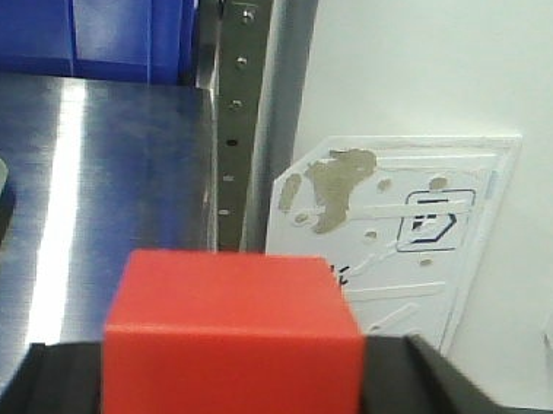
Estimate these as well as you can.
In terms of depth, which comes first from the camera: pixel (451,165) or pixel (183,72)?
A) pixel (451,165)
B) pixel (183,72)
B
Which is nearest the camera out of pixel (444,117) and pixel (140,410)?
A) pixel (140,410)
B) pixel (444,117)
A
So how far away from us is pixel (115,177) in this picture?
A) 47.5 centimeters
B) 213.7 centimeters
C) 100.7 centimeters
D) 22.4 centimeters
A
